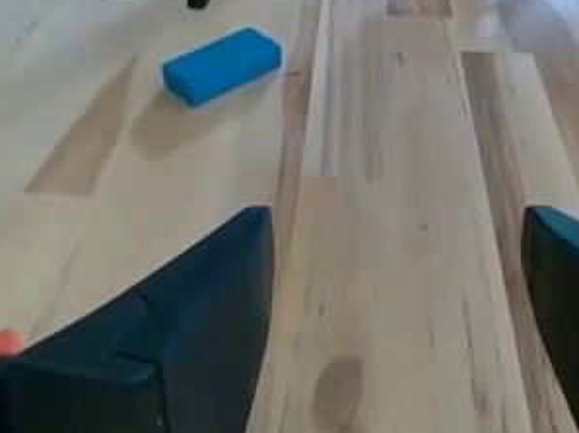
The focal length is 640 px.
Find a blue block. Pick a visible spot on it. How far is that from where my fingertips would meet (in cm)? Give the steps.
Where the fingertips would meet: pixel (408, 232), depth ≈ 10.9 cm
Blue block: pixel (222, 66), depth ≈ 34.4 cm
Ahead = object depth − fingertip depth = 34.4 − 10.9 = 23.5 cm
Right of the fingertips ≈ -7.8 cm
Down from the fingertips ≈ -5.0 cm
Distance = √(ahead² + right² + down²) = √(23.5² + (-7.8)² + (-5.0)²) = 25.3 cm
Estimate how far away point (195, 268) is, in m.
0.08
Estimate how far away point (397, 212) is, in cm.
28.3
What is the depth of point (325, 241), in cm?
26.9
